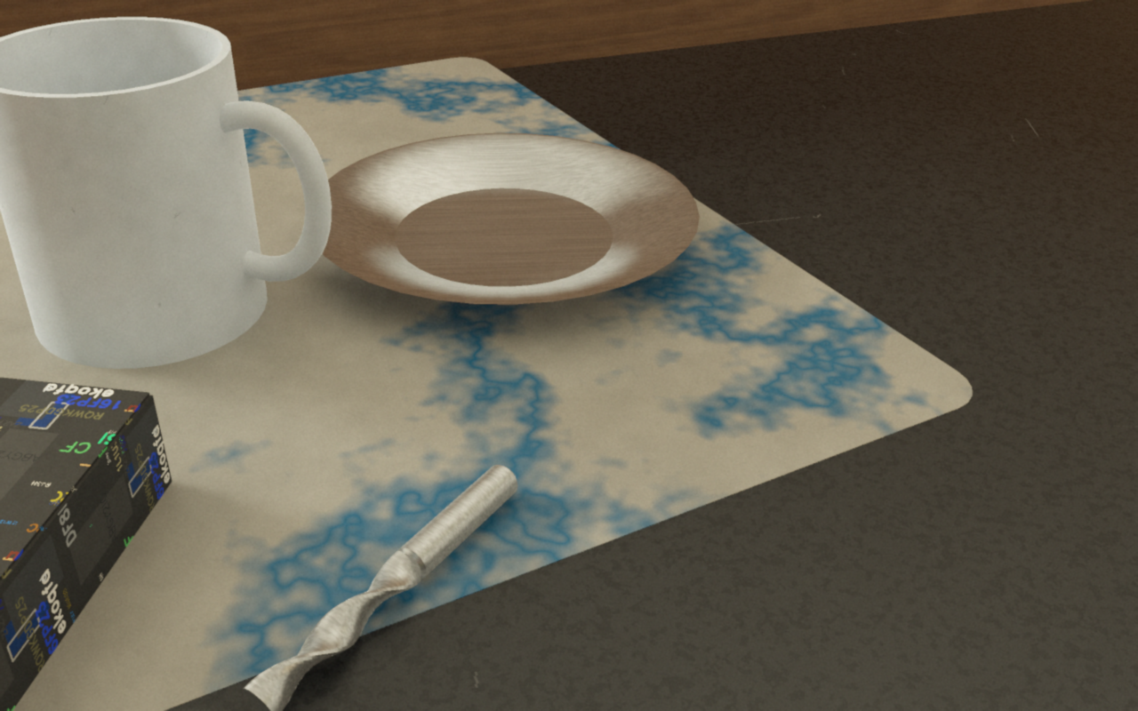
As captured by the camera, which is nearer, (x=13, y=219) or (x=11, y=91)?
(x=11, y=91)

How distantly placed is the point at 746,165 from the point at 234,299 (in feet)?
0.949

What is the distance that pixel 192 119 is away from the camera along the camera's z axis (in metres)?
0.387

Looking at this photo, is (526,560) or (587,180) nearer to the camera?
(526,560)

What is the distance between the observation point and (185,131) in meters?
0.386

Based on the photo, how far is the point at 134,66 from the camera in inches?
17.51

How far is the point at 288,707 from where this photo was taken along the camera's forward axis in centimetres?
29.0

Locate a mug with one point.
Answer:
[140,189]

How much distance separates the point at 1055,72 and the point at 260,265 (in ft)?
1.835

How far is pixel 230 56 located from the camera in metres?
0.407

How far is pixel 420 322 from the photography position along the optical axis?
452 millimetres

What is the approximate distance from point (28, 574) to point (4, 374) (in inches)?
6.04

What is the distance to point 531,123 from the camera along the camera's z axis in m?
0.638

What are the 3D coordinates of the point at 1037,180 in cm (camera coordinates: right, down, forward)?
(24.7, -9.2, 58.6)

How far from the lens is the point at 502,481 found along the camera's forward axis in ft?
1.156

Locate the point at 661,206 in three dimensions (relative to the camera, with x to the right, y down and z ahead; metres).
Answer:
(0.043, -0.069, 0.517)

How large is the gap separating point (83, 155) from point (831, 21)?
0.935 m

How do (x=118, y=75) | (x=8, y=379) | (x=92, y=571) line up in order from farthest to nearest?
(x=118, y=75) → (x=8, y=379) → (x=92, y=571)
